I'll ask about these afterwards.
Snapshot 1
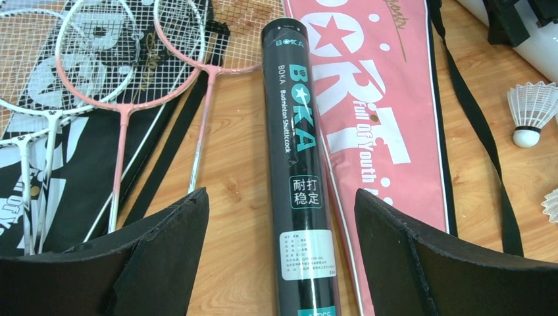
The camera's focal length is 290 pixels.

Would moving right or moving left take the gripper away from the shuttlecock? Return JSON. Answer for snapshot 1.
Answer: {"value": "left"}
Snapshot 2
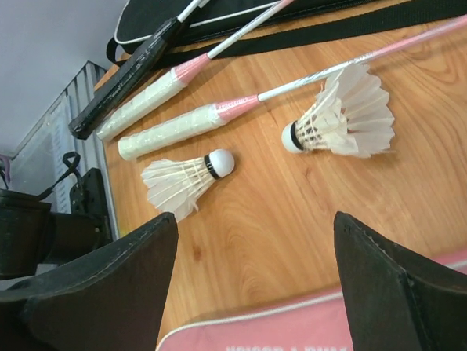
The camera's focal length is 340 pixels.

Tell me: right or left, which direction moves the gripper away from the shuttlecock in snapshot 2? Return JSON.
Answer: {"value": "left"}
